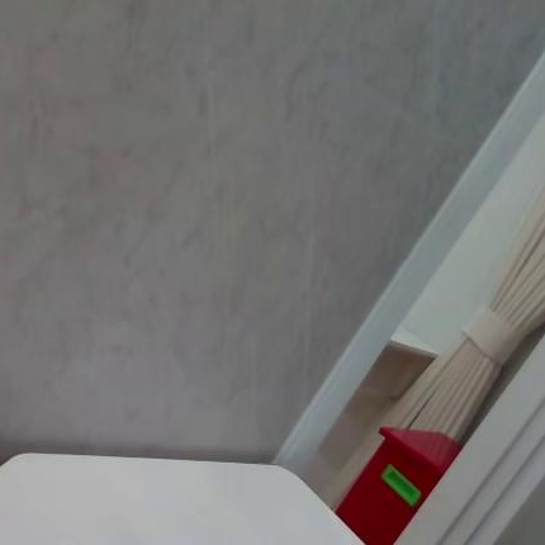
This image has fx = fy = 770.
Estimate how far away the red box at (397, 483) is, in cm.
168.0
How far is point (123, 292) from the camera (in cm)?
59.6
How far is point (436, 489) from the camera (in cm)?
160.3
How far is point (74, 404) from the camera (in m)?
0.632
